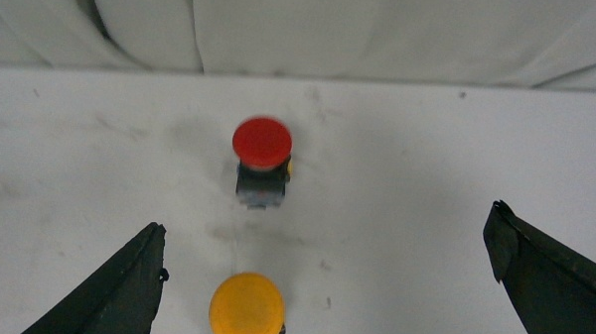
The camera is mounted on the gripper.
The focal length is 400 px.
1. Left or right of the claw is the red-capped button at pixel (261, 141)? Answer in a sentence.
To bring the tool in line with the red-capped button at pixel (261, 141), nudge it left.
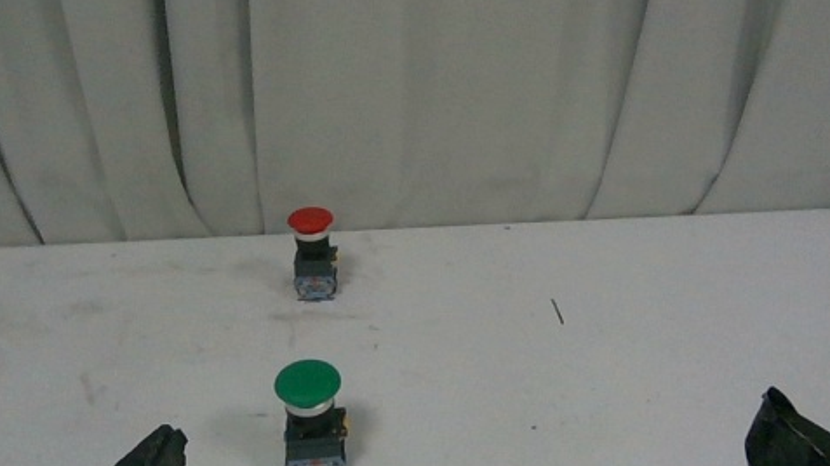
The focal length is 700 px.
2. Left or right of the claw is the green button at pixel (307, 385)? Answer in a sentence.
To bring the tool in line with the green button at pixel (307, 385), nudge it left.
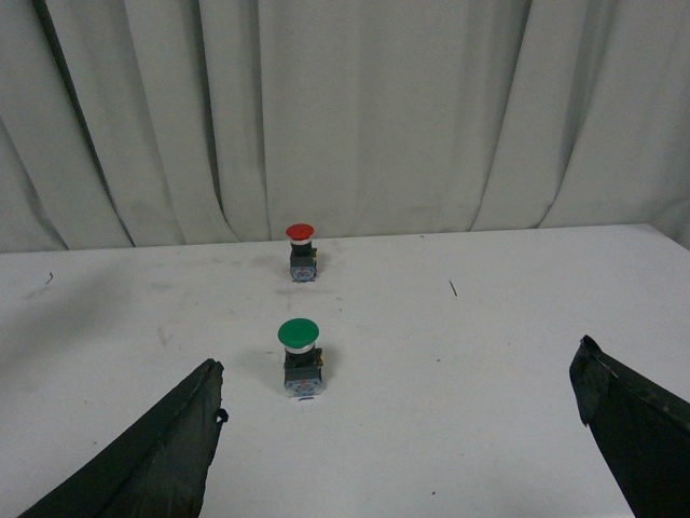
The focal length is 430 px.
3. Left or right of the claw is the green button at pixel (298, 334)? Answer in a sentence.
To bring the tool in line with the green button at pixel (298, 334), nudge it left.
